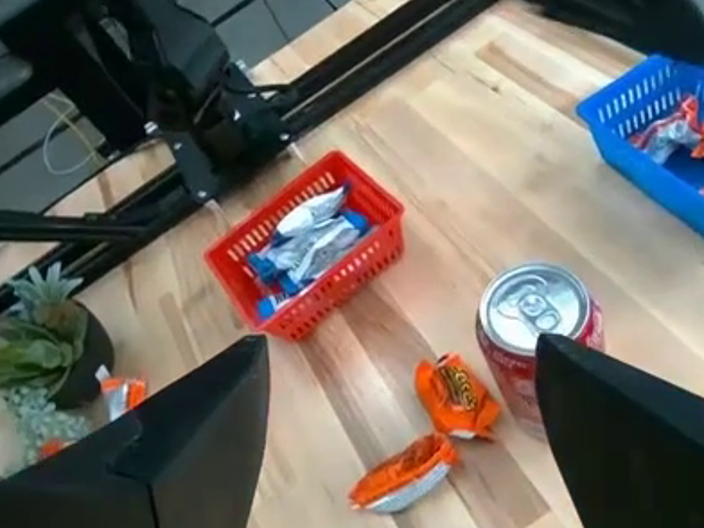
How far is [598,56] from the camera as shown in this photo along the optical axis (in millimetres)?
551

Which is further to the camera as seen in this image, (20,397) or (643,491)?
(20,397)

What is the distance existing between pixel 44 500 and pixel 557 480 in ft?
1.225

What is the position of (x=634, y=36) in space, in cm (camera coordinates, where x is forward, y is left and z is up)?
(25.2, -12.4, 9.9)

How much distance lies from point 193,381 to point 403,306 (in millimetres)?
400

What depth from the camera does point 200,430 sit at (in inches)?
2.73

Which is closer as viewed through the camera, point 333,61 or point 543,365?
point 543,365

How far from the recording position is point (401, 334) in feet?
1.519

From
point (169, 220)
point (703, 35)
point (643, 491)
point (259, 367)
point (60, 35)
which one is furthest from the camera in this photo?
point (60, 35)

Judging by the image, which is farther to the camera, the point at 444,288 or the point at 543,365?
the point at 444,288

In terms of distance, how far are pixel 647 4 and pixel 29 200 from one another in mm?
2757

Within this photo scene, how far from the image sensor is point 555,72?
1.838ft

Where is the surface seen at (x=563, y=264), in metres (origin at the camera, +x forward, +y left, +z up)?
(0.444, -0.161, -0.001)

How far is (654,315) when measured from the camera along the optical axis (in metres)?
0.396

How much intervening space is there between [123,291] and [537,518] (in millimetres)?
464

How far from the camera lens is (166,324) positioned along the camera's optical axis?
1.869 ft

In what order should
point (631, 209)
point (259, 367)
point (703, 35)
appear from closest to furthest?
point (259, 367) < point (703, 35) < point (631, 209)

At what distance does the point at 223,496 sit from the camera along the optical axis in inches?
3.10

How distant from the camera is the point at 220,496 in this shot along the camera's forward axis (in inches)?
3.03

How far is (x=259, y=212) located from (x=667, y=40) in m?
0.352

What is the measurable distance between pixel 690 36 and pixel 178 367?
458 mm

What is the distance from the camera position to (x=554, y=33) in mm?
593

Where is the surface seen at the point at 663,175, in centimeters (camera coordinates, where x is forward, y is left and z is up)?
(39.3, -21.2, 6.1)
